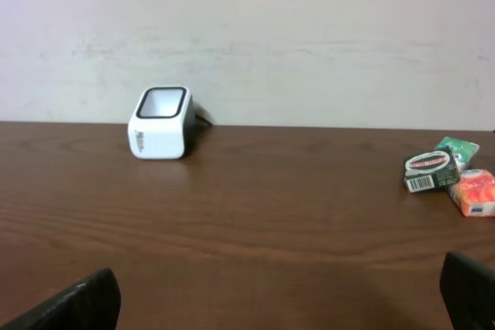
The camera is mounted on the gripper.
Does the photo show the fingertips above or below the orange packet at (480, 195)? below
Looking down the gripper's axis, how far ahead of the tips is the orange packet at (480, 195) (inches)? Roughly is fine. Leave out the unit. 10
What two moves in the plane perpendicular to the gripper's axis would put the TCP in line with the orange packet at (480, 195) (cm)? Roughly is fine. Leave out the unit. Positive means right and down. (24, 10)
